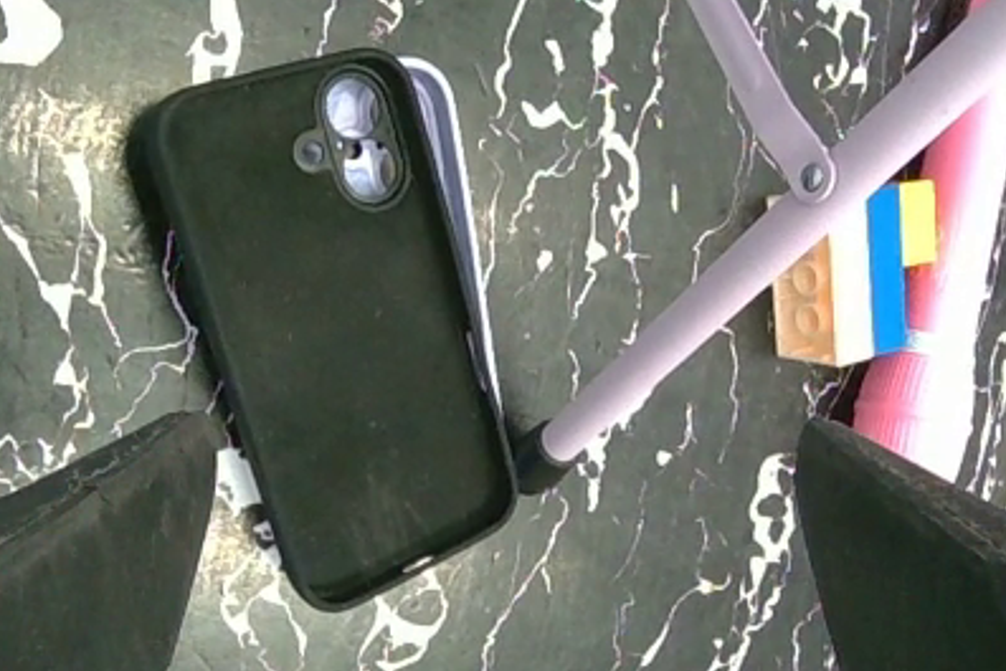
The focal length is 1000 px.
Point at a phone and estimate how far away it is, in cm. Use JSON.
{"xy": [295, 191], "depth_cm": 27.4}
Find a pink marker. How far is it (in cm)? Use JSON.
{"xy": [916, 411], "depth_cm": 38.3}
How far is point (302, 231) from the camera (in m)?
0.276
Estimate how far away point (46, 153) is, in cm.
25.5
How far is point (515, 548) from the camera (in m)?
0.338
